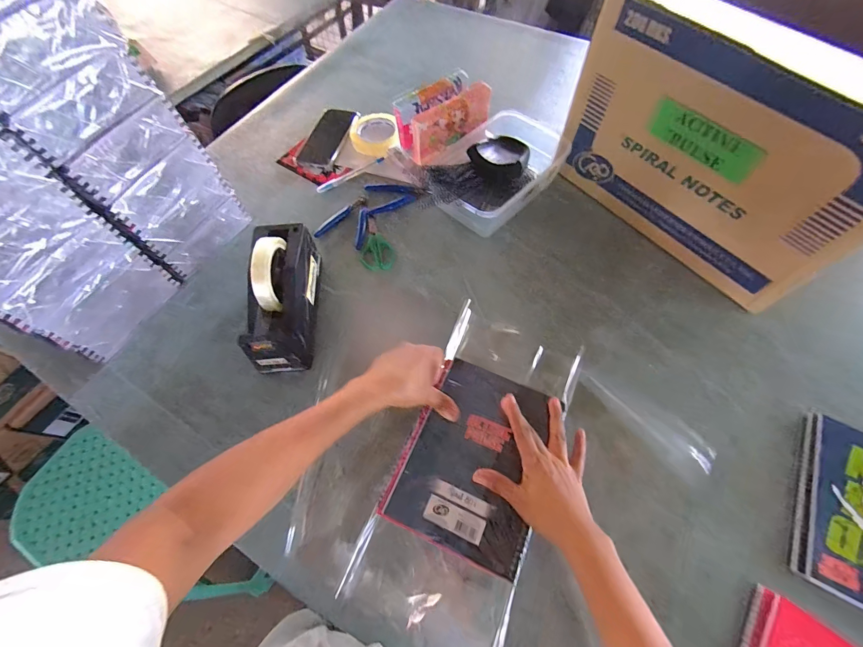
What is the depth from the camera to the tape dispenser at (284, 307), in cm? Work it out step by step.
Edge pixels: (286, 224), (274, 373)
Actual size parallel to the image plane ~ 20.9 cm
Apparent size = sqrt((286 - 274)**2 + (373 - 224)**2) = 149 px
Focal length ~ 360 px
Depth = focal length * actual size / apparent size = 360 * 20.9 / 149 = 50.5 cm
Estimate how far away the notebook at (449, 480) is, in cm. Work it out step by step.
Edge pixels: (517, 382), (446, 548)
Actual size parallel to the image plane ~ 20.7 cm
Apparent size = sqrt((517 - 446)**2 + (548 - 382)**2) = 181 px
Depth = focal length * actual size / apparent size = 360 * 20.7 / 181 = 41.2 cm
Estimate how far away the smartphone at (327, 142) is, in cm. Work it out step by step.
Edge pixels: (340, 109), (311, 166)
Actual size parallel to the image plane ~ 12.9 cm
Apparent size = sqrt((340 - 311)**2 + (166 - 109)**2) = 64 px
Depth = focal length * actual size / apparent size = 360 * 12.9 / 64 = 72.6 cm
